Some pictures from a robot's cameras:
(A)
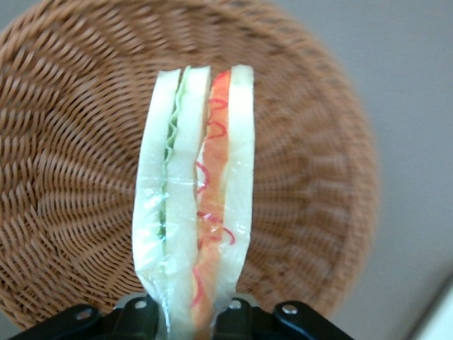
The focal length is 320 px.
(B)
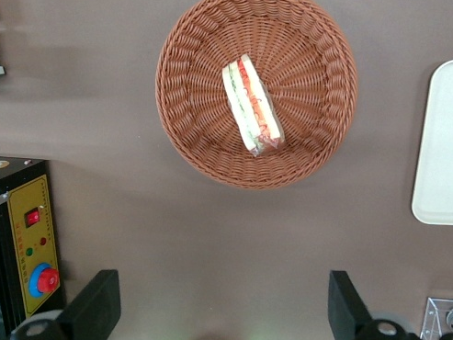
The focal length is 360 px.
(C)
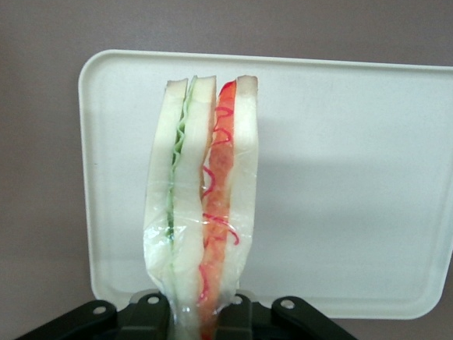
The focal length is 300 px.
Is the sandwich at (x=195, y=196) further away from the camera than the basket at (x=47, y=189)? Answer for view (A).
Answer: No.
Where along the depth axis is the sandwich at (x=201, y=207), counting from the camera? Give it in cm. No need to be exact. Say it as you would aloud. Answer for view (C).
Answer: Twelve centimetres.
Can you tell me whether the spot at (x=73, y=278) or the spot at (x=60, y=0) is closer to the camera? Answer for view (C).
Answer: The spot at (x=60, y=0).
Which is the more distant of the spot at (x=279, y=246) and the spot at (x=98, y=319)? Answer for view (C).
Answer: The spot at (x=279, y=246).
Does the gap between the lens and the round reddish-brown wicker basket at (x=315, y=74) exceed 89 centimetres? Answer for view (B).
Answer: No.
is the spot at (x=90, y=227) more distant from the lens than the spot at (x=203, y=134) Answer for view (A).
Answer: Yes.
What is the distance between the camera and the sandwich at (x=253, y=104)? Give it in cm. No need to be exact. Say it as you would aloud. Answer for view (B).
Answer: Forty-eight centimetres.
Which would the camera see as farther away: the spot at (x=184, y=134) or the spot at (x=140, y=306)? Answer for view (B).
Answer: The spot at (x=140, y=306).
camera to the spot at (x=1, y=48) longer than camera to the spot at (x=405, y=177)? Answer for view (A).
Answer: No.
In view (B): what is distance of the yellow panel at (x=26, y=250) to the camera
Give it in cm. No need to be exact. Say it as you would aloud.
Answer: Sixty-two centimetres.
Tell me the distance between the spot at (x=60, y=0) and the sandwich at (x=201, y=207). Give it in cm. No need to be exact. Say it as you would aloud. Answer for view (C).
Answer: Twenty-five centimetres.
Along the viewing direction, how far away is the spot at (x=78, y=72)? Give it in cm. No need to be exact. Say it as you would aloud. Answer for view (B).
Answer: Sixty centimetres.
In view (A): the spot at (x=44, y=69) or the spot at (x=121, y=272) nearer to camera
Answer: The spot at (x=44, y=69).
